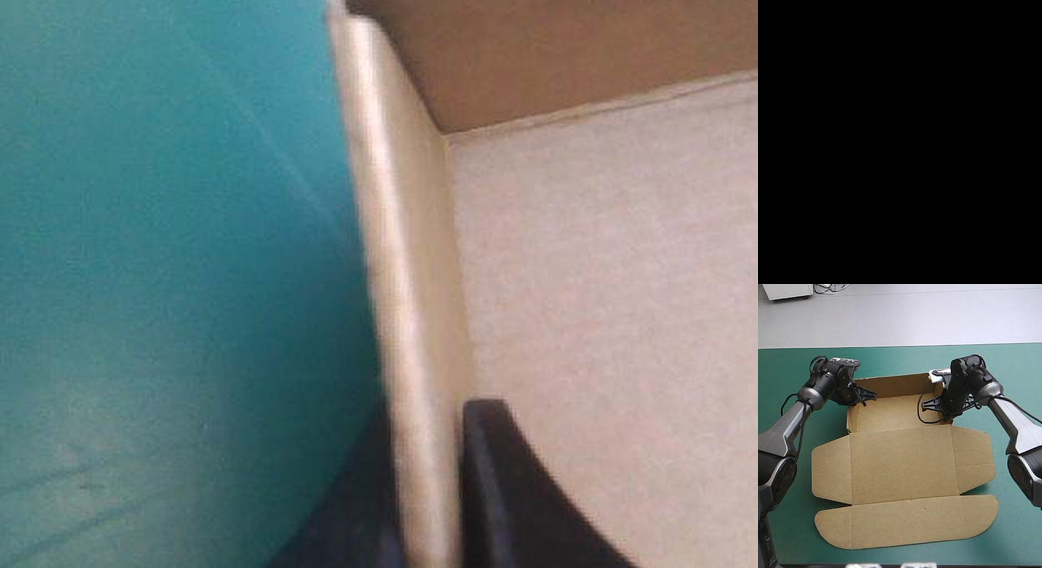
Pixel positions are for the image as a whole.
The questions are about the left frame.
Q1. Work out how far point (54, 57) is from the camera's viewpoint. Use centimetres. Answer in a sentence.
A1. From the lens, point (54, 57) is about 18.2 centimeters away.

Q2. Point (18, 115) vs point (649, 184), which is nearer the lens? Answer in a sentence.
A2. Point (18, 115) and point (649, 184) differ in depth, and the closer of them is point (649, 184).

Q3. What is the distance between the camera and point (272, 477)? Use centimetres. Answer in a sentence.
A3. The distance from the camera to point (272, 477) is 18.4 centimeters.

